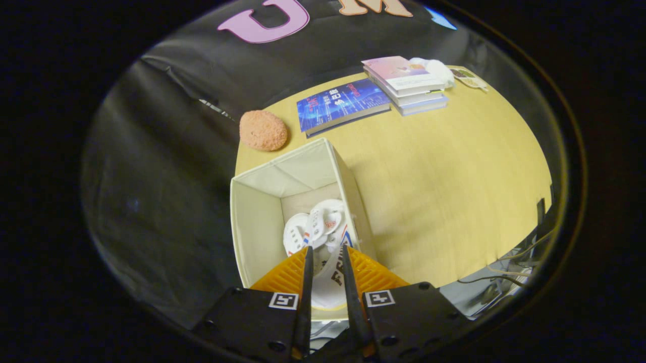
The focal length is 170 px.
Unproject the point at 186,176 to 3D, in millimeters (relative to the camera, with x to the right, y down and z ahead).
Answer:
(-519, -49, 450)

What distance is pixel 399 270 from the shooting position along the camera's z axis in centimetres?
26.8

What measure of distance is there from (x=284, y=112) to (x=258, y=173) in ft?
1.34

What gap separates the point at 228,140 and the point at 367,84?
66.6 centimetres

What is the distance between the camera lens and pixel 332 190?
0.38 meters

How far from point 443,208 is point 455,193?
51 mm

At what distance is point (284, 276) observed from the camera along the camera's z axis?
96mm

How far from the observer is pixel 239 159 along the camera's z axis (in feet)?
1.86

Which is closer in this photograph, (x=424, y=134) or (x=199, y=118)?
(x=424, y=134)

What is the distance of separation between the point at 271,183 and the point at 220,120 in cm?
62.0

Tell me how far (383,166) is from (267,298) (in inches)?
14.11

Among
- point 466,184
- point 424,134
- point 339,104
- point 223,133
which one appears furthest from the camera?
point 223,133

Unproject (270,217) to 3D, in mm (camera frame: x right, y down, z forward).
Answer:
(-129, 77, 360)

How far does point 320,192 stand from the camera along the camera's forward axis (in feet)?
1.27

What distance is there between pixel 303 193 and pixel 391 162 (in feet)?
0.75

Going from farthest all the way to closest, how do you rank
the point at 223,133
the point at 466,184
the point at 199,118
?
the point at 223,133
the point at 199,118
the point at 466,184

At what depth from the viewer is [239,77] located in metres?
0.49

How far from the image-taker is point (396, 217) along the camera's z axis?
1.021ft

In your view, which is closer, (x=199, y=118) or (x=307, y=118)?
(x=307, y=118)

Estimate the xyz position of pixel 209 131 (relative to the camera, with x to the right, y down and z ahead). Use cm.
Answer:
(-52.8, -29.0, 56.3)

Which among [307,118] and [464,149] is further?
[307,118]

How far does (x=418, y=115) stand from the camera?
1.204 feet

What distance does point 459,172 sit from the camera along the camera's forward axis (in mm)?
283
